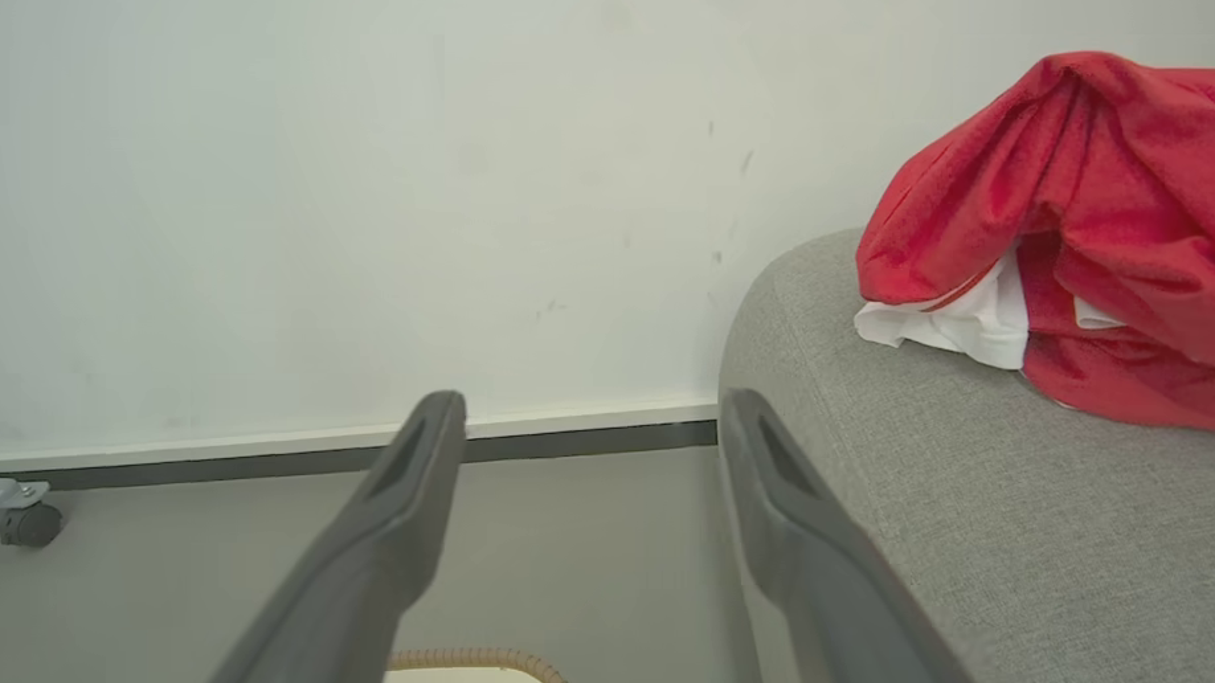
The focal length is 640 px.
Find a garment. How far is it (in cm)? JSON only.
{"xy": [1146, 187], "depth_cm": 24.2}
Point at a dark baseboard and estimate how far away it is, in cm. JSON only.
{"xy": [694, 432], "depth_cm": 77.2}
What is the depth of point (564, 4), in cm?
52.8
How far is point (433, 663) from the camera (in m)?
0.45
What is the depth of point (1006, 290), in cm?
29.2
